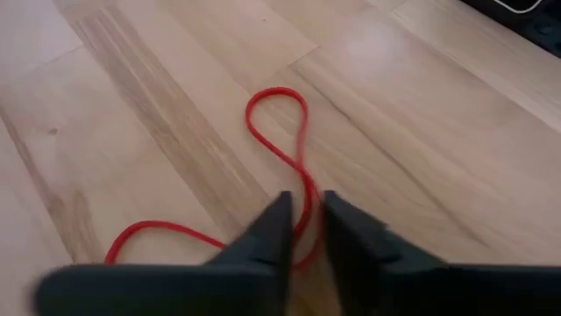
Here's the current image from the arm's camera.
### Tell me how far into the scene the spot at (235, 283) sits, measured from the camera.
Around 3.5 cm.

### What's the spatial distance between the spot at (39, 104) and the spot at (235, 283)?
Around 12.4 cm.

### Guess how far the spot at (391, 179) is from the lens.
Around 10.3 cm.

### Which is the more faraway one, the spot at (39, 104) or the spot at (333, 25)?
The spot at (333, 25).

### In this picture, how far from the camera is the spot at (119, 14)?
Around 13.3 cm.

### From where this photo was taken, how far away is the spot at (363, 70)?
Around 12.3 cm.

### Can you estimate how far the spot at (363, 70) is from the spot at (381, 140)?
Around 3.5 cm.

